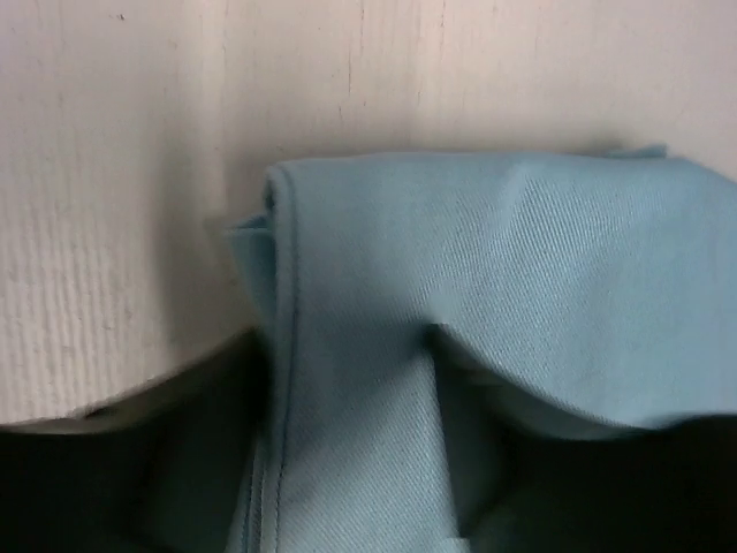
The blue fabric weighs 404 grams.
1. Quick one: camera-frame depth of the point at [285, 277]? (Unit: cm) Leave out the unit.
12.1
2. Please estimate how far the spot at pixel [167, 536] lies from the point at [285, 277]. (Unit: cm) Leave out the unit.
6.4
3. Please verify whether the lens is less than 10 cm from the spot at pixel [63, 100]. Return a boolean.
false
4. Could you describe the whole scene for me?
A light blue, twill-textured fabric lies on a pale surface with a wood-like grain. Two dark, out-of-focus gripper fingers reach in from the bottom corners, over the cloth. A line of stitching runs along the left side of the fabric.
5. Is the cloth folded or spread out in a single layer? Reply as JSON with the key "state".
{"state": "folded"}
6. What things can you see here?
A piece of light blue fabric, a pale wood-grained surface, and two dark, blurry gripper fingers.
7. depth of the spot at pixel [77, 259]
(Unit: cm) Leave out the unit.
13.3
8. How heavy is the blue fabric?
404 grams
